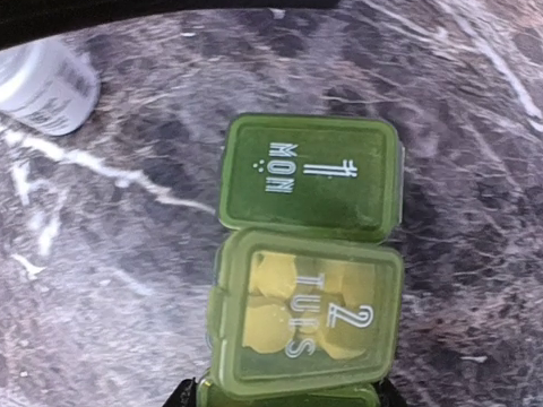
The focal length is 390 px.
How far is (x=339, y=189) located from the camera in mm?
81

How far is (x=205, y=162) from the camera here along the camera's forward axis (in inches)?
5.06

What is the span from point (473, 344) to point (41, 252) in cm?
15.9

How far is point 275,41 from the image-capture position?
0.436 ft

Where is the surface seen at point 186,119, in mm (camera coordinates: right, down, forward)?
(-30, -29, 132)

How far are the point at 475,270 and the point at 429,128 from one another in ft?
0.164

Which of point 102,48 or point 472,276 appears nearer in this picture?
point 472,276

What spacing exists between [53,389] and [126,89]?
12.0 cm

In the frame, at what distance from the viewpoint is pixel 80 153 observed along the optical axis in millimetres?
135

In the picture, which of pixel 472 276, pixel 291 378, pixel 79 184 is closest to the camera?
pixel 291 378

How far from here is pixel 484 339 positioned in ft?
0.358

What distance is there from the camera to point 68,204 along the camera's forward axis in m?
0.133

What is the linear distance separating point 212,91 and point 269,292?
0.276ft

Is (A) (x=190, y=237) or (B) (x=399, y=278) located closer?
(B) (x=399, y=278)

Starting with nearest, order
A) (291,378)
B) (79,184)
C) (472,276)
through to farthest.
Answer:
(291,378) → (472,276) → (79,184)

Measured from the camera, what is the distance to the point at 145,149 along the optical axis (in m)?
0.132

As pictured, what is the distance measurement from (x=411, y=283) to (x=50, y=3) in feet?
0.383

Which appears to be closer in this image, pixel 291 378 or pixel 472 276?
pixel 291 378

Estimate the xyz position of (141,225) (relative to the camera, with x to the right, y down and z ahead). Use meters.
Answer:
(-0.044, 0.008, 0.128)

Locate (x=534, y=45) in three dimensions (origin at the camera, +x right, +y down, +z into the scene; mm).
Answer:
(105, -63, 122)

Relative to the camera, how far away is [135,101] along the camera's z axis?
0.136m

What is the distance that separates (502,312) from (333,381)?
7.5cm

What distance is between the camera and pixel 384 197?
0.261 feet
